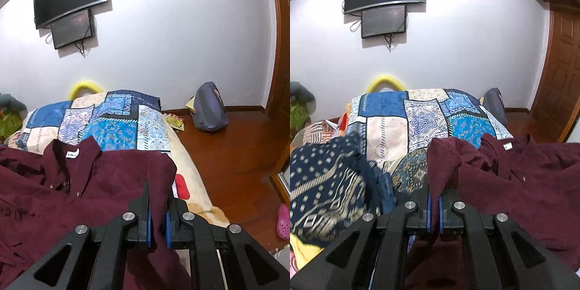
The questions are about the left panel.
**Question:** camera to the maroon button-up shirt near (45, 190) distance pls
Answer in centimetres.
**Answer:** Approx. 21.5 cm.

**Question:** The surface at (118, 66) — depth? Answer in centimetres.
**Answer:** Approx. 118.3 cm.

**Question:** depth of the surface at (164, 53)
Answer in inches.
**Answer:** Approx. 44.5 in.

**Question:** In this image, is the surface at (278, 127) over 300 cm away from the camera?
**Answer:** No.

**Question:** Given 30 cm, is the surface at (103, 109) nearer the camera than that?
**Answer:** No.

